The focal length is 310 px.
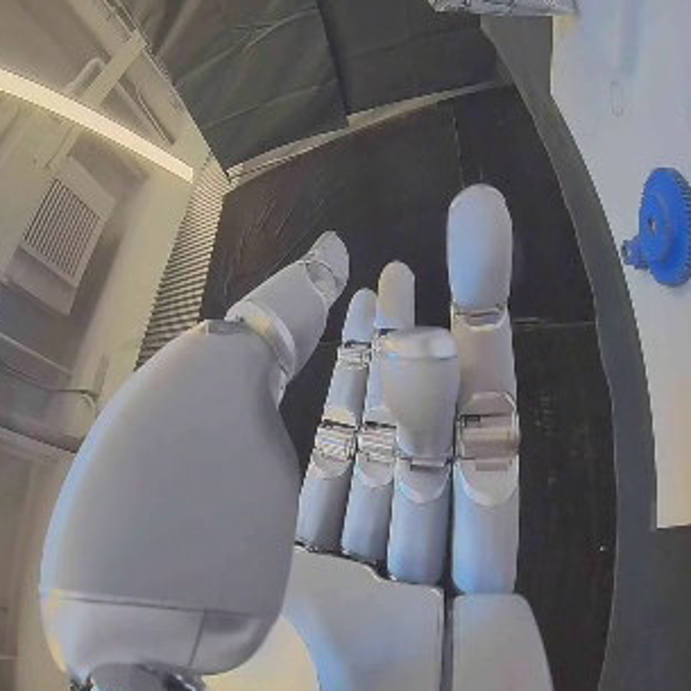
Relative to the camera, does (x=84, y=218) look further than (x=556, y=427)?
Yes

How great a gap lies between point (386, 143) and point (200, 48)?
2.667 feet

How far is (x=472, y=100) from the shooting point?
1.152 meters

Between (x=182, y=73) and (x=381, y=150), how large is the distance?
2.859 ft

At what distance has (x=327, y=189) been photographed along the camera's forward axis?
1227 mm

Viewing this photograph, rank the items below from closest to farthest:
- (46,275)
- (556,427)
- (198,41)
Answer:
(556,427) < (198,41) < (46,275)

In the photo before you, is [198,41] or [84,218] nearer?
[198,41]

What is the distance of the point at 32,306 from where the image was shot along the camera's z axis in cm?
115.2

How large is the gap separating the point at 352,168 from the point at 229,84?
0.594 m

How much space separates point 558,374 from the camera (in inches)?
29.40

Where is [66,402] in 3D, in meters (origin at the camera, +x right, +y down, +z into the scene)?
(-1.651, 0.251, 1.320)

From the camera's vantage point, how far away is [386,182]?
1121mm

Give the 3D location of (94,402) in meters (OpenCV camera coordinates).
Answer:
(-1.449, 0.248, 1.372)

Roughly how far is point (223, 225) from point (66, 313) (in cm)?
112.3

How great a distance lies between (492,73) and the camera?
1.133 meters

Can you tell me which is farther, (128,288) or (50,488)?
(128,288)

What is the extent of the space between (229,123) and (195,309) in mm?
718

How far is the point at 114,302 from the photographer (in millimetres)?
1524

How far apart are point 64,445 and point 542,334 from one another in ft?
7.191

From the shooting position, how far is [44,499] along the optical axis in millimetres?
1044

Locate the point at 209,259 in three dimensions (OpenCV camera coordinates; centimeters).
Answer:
(-65.4, -35.0, 138.7)

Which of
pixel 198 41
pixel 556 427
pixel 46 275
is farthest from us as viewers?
pixel 46 275

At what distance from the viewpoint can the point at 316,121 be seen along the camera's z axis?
127.7 centimetres
